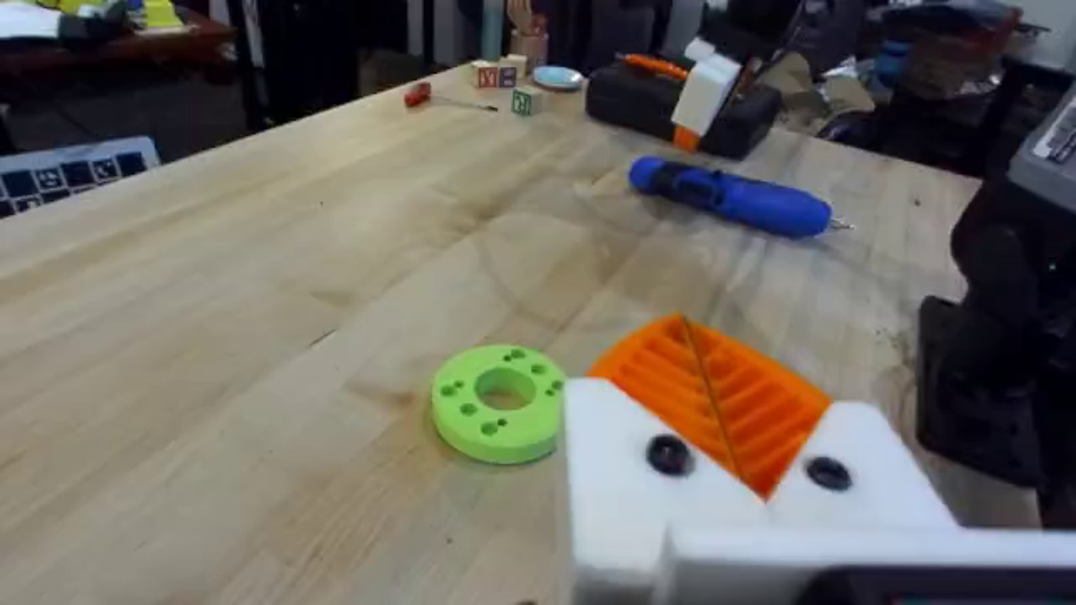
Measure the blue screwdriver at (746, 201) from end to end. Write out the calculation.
True size ≈ 24.3 cm
Edges: (629, 172), (851, 228)
Size in pixels = √((851 - 629)² + (228 - 172)²) = 229 px
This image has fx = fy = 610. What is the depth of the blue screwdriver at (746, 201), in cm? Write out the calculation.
Distance = focal length · true size / size in pixels = 610 · 24.3 / 229 = 64.7 cm
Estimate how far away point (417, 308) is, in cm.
46.7
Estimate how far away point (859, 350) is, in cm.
48.6
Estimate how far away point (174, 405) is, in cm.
36.5
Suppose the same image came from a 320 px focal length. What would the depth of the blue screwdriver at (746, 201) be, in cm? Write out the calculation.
Distance = focal length · true size / size in pixels = 320 · 24.3 / 229 = 34.0 cm
